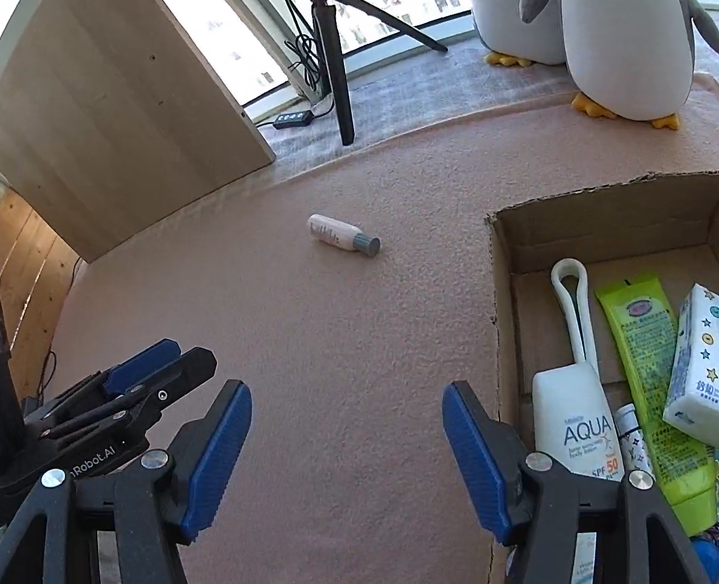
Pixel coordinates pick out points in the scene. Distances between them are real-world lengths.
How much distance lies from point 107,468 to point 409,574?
0.18m

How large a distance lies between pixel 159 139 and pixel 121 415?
17.00 inches

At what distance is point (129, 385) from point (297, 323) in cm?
14.5

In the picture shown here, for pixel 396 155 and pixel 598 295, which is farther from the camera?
pixel 396 155

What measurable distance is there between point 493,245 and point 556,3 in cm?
26.5

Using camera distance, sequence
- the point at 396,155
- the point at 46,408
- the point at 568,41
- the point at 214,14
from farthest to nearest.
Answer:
the point at 214,14, the point at 396,155, the point at 568,41, the point at 46,408

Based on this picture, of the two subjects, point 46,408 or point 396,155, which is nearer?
point 46,408

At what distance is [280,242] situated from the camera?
14.34 inches

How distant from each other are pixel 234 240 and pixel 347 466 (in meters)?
0.28

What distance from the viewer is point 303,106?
48.9cm

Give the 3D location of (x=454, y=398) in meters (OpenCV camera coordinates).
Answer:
(0.028, 0.031, 0.104)

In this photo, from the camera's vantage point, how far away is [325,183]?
1.225 ft

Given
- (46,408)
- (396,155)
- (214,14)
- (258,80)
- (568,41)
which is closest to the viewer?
(46,408)

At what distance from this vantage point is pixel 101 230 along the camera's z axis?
58.1 centimetres

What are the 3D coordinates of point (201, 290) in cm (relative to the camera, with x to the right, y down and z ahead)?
(-17.8, -0.1, 39.3)

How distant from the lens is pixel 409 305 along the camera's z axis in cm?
26.3

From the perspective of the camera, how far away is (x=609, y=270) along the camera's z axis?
19.8 centimetres

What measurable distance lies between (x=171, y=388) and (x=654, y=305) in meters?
0.27

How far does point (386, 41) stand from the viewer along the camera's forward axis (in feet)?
1.44

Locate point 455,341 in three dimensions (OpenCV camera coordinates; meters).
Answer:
(0.063, 0.032, 0.235)

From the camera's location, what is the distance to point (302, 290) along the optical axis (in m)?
0.32

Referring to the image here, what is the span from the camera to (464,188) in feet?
0.94

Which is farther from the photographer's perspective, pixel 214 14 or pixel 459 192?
pixel 214 14
